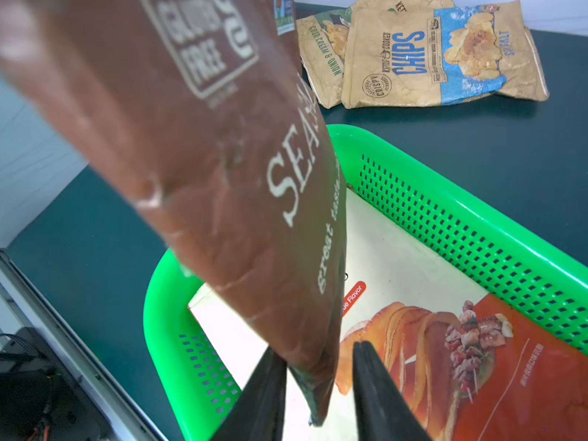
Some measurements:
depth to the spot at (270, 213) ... 6.8 cm
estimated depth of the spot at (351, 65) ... 41.1 cm
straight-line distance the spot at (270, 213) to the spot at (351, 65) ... 43.6 cm
